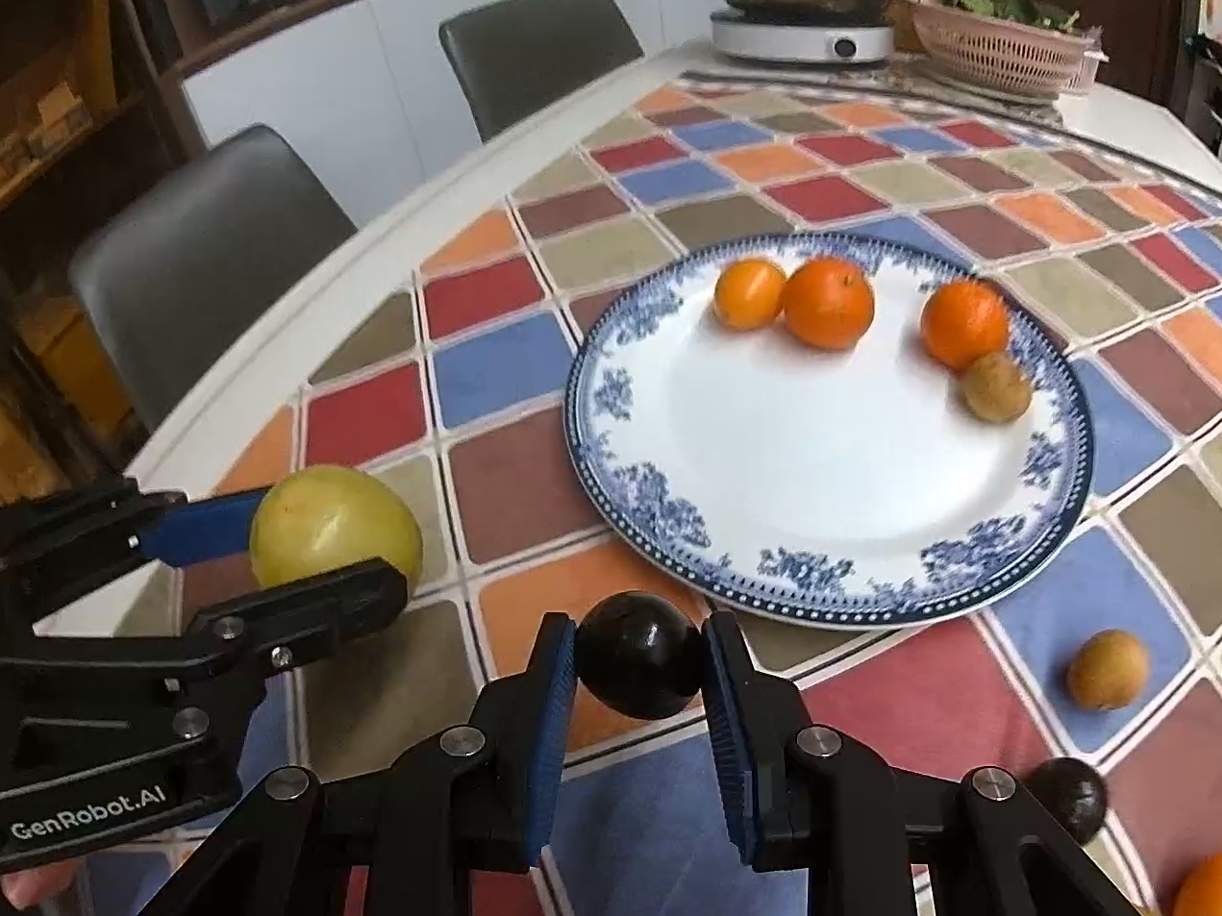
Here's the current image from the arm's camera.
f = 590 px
For this image, determine the depth of the brown fruit at (1107, 674). In inches, please. A rough figure will do. Reply in plain English.
By my estimate, the brown fruit at (1107, 674) is 5 in from the camera.
width of the dark round fruit at (636, 648)? In inches, please. A rough figure will do. Reply in plain English.
The physical width of the dark round fruit at (636, 648) comes out to 1 in.
